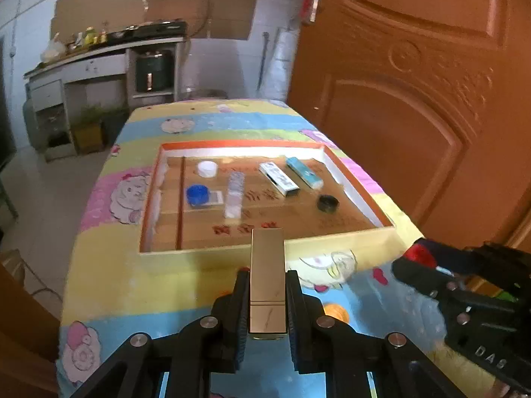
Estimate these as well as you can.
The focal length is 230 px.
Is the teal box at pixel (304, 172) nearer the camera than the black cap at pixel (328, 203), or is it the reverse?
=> Pretty sure it's the black cap.
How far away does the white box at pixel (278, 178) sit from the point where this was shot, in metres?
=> It's 0.343 metres away.
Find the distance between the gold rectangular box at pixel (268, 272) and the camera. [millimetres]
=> Depth: 116 millimetres.
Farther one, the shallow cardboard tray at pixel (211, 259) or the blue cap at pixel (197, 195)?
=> My answer is the blue cap.
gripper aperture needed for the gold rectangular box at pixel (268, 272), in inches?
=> My estimate is 0.7 inches.
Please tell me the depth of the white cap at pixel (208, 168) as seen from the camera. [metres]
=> Roughly 0.337 metres from the viewpoint.
